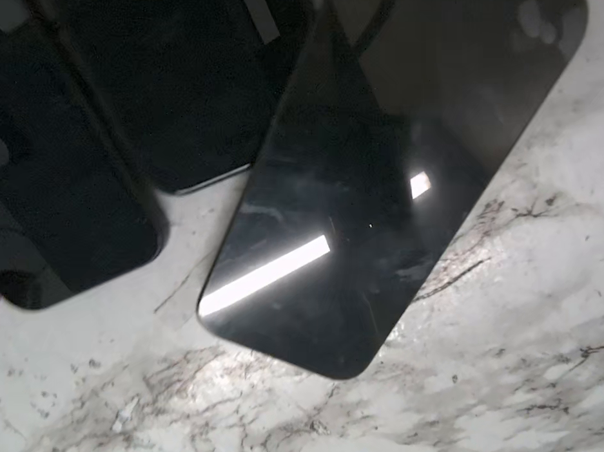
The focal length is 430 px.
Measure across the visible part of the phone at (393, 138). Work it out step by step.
Actual span ≈ 7.1 cm
Edge pixels: (286, 90), (488, 181)
Apparent span = √((488 - 286)² + (181 - 90)²) = 222 px
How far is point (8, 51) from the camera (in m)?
0.13
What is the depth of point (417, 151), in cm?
13.9
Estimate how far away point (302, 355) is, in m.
0.17
